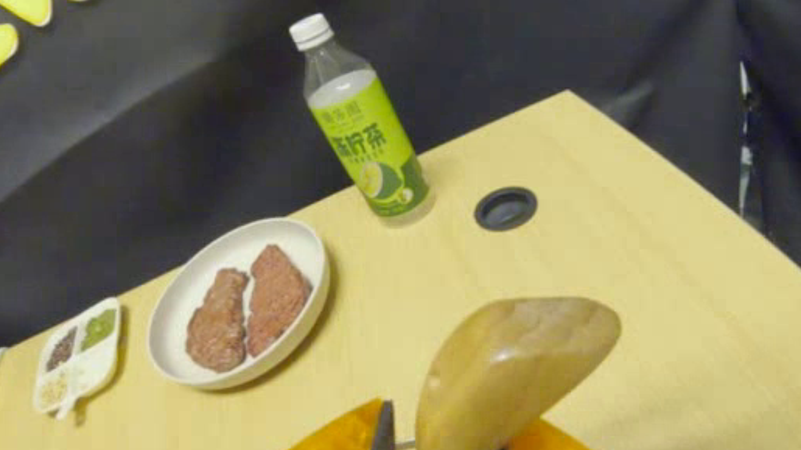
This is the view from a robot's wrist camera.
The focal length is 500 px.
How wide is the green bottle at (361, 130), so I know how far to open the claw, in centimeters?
6.1 centimeters.

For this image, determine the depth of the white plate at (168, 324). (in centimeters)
43.3 centimeters.

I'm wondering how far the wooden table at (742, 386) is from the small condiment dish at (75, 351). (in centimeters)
63.6 centimeters.

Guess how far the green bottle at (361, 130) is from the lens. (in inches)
15.1 inches.

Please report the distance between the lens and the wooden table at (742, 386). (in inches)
8.4 inches.

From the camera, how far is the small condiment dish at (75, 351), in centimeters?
46.2 centimeters.

